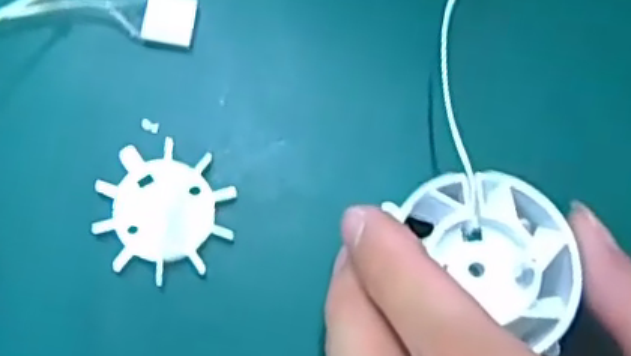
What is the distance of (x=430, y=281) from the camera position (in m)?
0.193

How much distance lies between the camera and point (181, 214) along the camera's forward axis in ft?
0.800

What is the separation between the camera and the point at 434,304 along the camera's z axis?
18.9 centimetres

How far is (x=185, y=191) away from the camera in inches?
9.67

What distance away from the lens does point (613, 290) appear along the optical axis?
21.3 cm

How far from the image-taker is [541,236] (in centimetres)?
22.3

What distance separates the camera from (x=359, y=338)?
20.2cm

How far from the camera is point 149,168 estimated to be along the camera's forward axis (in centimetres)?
24.6
